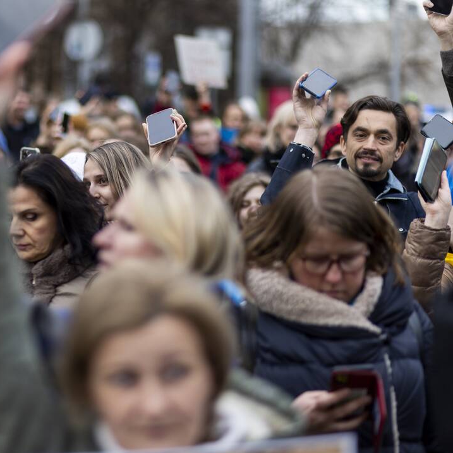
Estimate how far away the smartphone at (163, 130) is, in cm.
536.3
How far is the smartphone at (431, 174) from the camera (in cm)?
472.7
